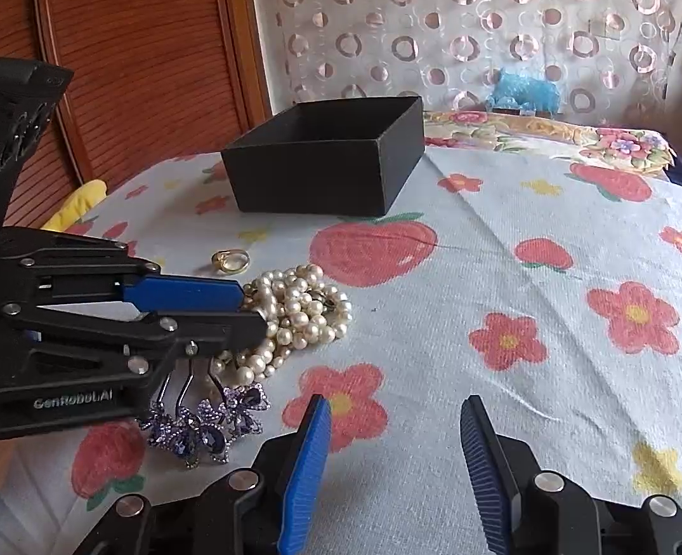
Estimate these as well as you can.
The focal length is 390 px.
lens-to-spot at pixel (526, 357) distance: 0.154 meters
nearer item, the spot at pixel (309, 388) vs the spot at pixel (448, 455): the spot at pixel (448, 455)
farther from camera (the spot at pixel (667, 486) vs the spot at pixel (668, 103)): the spot at pixel (668, 103)
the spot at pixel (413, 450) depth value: 0.131 meters
